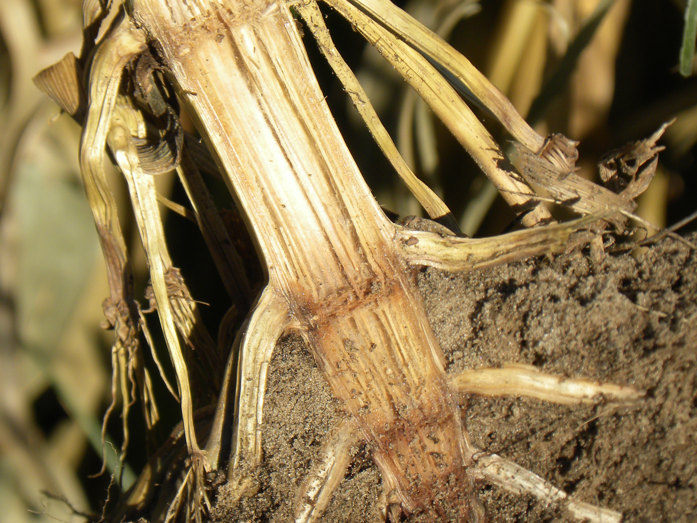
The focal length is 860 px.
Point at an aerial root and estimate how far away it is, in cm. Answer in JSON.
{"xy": [489, 246], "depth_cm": 16.5}
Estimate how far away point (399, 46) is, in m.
0.168
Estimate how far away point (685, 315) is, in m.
0.157
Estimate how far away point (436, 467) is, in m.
0.167
